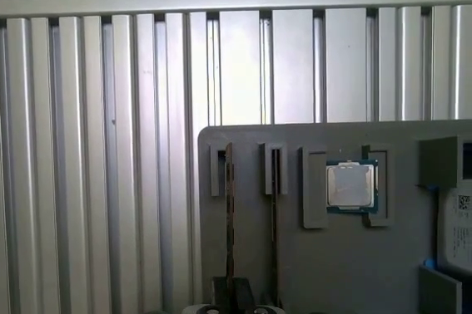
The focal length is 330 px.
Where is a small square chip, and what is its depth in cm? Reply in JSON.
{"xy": [350, 179], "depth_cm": 23.0}
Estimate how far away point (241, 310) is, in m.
0.118
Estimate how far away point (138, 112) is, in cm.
24.4
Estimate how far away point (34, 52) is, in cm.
24.3
